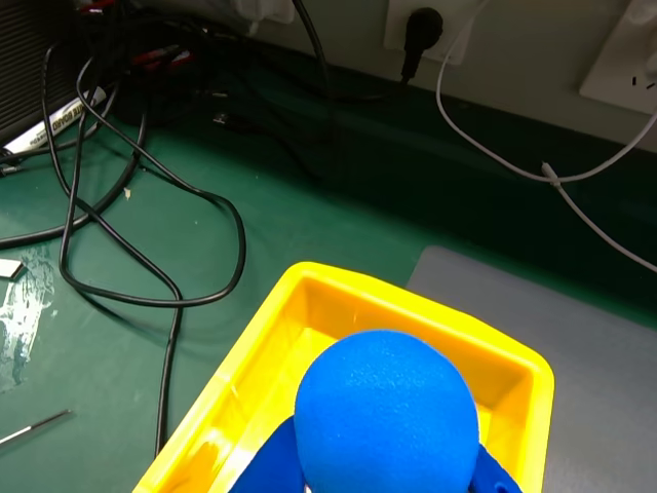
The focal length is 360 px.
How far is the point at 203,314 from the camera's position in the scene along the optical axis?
0.817 feet

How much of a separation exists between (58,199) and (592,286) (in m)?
0.44

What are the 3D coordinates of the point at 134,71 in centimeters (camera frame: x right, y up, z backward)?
(-22.0, 20.7, -41.0)

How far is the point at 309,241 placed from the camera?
285 mm

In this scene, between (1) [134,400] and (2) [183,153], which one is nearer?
(1) [134,400]

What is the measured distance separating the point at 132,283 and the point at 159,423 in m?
0.11

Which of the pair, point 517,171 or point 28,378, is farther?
point 517,171

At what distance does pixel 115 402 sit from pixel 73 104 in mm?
334

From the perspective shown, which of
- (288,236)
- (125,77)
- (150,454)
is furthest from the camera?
(125,77)

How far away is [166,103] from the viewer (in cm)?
40.9

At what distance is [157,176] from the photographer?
1.118 ft

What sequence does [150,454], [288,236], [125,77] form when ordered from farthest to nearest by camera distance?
[125,77], [288,236], [150,454]

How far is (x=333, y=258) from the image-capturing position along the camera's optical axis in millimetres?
273

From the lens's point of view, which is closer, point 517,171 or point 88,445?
point 88,445

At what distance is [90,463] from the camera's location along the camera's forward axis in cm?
19.2

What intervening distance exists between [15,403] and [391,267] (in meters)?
0.26

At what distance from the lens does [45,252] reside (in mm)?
290

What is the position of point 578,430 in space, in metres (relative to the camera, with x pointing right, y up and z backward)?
(0.133, -0.095, -0.187)

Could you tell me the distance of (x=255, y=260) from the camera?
0.903ft

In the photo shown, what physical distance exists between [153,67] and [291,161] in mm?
223

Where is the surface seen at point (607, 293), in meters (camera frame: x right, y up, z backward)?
(0.193, -0.029, -0.244)

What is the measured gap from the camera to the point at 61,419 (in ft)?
0.68

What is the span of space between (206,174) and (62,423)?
0.22 meters
